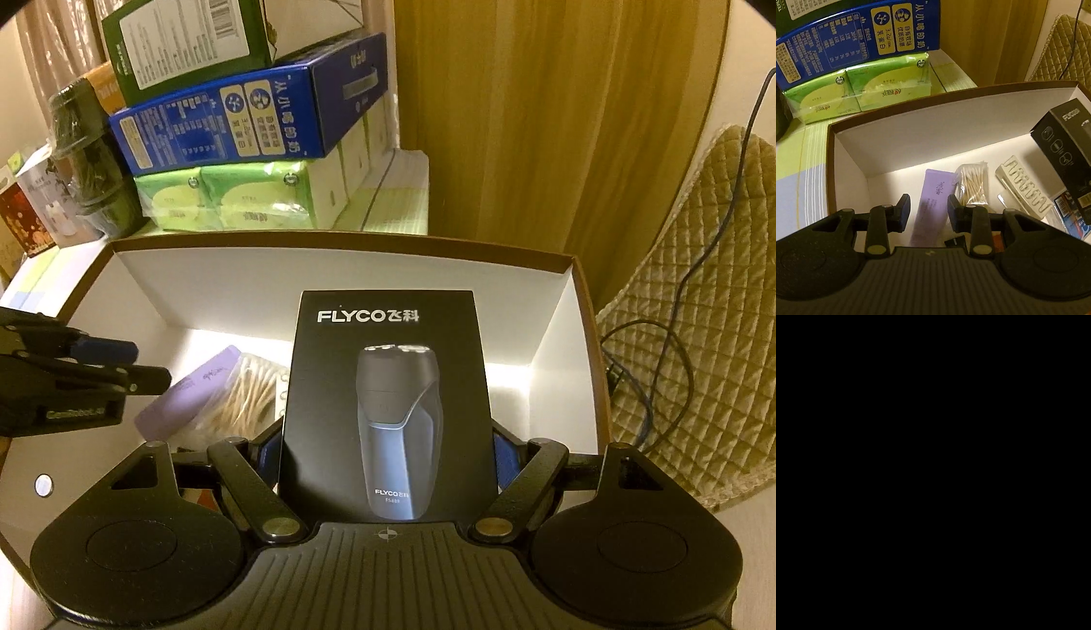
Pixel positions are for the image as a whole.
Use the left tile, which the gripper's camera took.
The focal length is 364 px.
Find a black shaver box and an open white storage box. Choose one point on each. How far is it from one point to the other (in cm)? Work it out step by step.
Black shaver box: pixel (388, 403), depth: about 11.6 cm
Open white storage box: pixel (558, 311), depth: about 19.7 cm
Offset across the image: about 10.7 cm
Depth offset = 19.7 - 11.6 = 8.1 cm
Distance = sqrt(offset across the image^2 + depth offset^2) = sqrt(10.7^2 + 8.1^2) = 13.4 cm
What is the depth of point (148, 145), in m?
0.300
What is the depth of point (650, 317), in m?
0.466
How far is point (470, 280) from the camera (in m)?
0.201
